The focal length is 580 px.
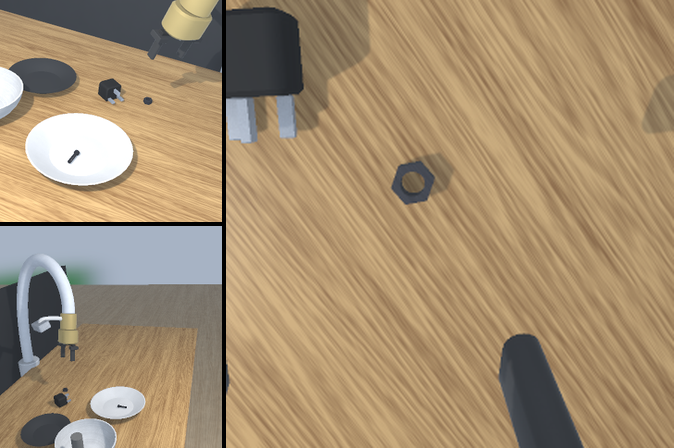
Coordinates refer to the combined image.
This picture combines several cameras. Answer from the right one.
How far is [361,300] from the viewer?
0.261 meters

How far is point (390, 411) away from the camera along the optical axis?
0.899ft

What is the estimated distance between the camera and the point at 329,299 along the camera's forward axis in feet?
0.857

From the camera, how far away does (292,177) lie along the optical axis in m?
0.248

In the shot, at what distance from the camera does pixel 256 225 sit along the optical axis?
9.97 inches

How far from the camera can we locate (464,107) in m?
0.242

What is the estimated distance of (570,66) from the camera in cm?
23.8
